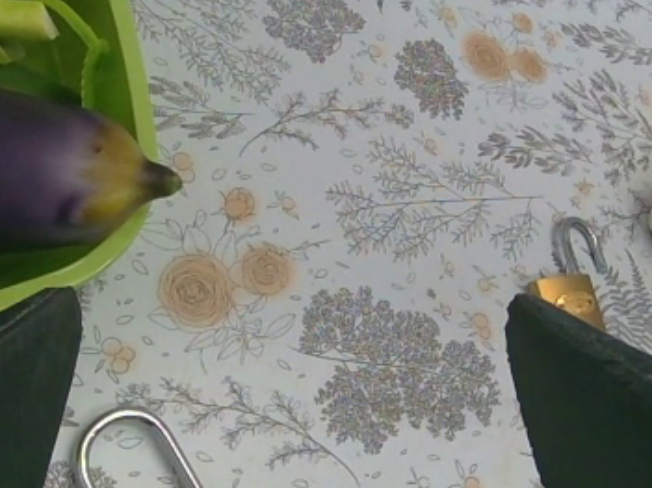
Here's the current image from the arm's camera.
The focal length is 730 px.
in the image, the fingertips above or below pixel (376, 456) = above
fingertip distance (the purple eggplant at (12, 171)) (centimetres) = 13.8
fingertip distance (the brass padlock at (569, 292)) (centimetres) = 35.7
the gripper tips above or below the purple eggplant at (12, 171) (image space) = below
